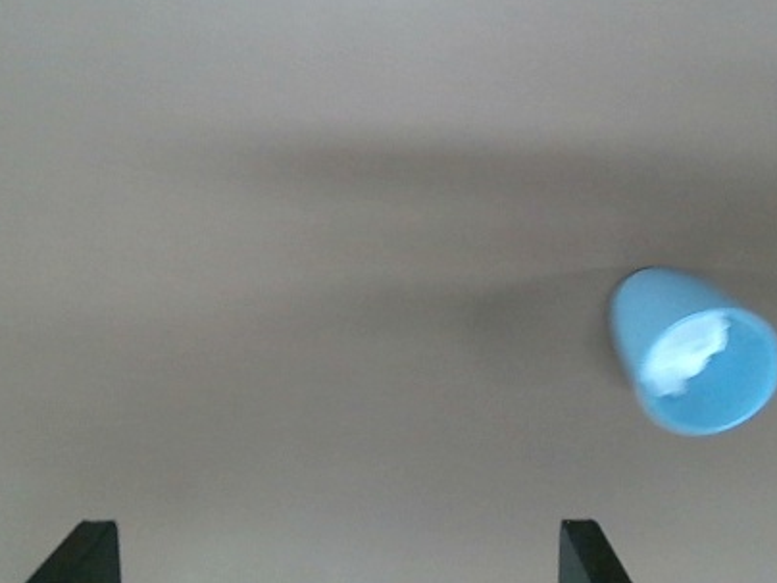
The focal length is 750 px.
Taken left-right from the claw, the upright blue cup at (695,353) is located 21.4 centimetres to the right.
The remaining forward travel before the fingers are even with the upright blue cup at (695,353) is 33.1 centimetres.
